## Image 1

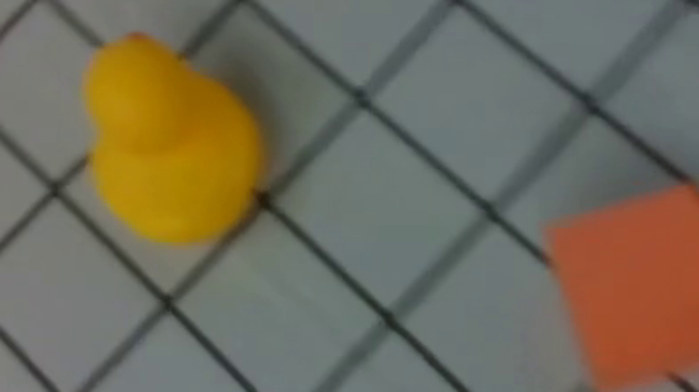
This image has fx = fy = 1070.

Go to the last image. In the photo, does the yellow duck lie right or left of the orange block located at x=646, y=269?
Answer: Left.
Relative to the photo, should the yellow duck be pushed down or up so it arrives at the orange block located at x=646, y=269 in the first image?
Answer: Down.
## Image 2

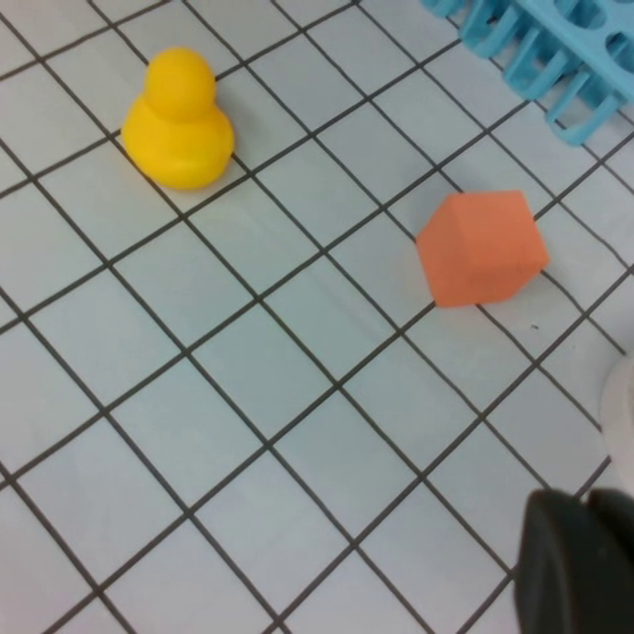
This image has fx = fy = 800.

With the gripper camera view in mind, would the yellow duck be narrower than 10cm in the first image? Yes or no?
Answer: Yes.
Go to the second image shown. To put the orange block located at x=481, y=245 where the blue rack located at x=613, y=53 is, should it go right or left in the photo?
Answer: Right.
